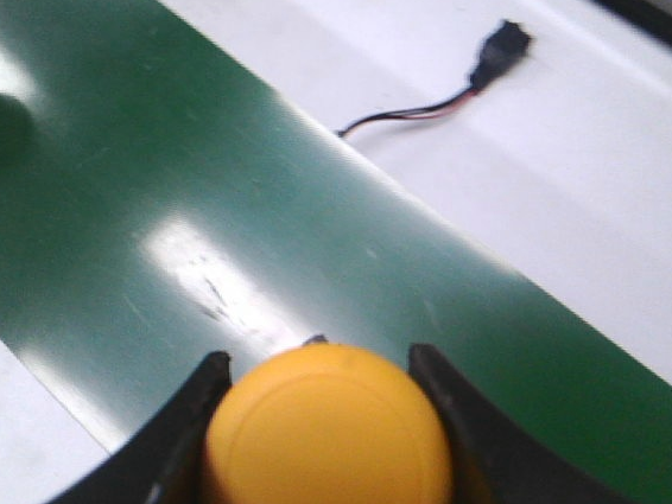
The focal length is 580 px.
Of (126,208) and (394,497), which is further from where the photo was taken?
(126,208)

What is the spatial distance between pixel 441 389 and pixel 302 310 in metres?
0.129

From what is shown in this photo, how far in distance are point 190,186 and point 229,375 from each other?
0.148 meters

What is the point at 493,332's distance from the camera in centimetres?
21.3

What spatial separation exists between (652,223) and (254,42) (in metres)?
0.232

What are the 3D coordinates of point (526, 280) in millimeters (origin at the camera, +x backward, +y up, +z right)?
(-217, -10, 69)

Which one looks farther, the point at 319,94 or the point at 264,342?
the point at 319,94

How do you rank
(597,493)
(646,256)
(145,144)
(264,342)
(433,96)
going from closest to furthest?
(597,493)
(264,342)
(145,144)
(646,256)
(433,96)

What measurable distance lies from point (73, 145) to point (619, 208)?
0.847 feet

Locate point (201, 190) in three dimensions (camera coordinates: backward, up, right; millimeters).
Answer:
(-238, 25, -55)

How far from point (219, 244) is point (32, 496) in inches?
6.33

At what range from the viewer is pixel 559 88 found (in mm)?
316

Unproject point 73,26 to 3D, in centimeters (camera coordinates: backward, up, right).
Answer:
(-26.5, 10.4, -12.1)

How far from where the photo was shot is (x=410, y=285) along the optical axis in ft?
0.723

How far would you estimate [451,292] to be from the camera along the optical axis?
0.716ft

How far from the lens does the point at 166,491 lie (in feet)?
0.231

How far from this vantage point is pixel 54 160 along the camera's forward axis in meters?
0.247

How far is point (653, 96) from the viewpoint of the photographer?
31.1 cm

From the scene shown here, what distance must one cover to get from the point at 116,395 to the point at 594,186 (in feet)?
0.794

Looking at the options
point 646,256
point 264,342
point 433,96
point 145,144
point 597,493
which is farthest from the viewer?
point 433,96

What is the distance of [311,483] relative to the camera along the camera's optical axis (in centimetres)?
8.3

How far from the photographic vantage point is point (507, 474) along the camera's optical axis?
73 mm
